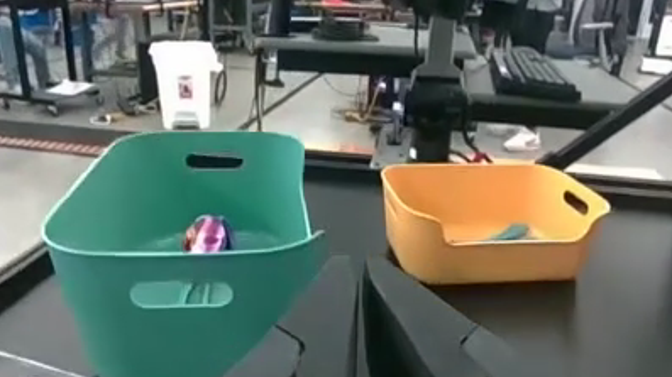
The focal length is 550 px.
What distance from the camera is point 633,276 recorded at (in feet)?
1.849

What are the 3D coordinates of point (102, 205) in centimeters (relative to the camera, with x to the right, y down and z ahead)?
(-20.3, 1.5, 46.6)

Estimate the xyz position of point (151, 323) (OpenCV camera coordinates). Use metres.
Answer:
(-0.116, 0.085, 0.339)

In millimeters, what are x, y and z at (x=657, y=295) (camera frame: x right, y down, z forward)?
(304, 101, 531)

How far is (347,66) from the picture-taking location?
1.138m

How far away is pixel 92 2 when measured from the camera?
4427 millimetres

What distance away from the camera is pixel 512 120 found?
1100 millimetres

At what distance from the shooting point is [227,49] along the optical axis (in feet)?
17.529

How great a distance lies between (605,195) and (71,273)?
67.3 centimetres

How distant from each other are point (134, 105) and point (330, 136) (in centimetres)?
185.1

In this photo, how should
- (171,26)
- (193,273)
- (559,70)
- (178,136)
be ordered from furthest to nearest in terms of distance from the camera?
(171,26), (559,70), (178,136), (193,273)

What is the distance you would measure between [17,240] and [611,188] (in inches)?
94.47

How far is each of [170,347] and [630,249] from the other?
511 millimetres

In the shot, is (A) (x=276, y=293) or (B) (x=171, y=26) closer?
(A) (x=276, y=293)

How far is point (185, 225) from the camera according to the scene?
0.581 meters

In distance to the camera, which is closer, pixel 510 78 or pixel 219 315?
pixel 219 315

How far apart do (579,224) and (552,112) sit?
569 millimetres

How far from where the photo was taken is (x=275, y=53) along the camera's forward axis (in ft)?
3.840

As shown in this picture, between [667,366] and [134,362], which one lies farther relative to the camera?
[667,366]

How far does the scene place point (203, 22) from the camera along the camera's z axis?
5.000m

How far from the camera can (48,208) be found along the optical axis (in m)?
2.686

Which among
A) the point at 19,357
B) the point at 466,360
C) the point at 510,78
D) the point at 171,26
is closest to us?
the point at 466,360
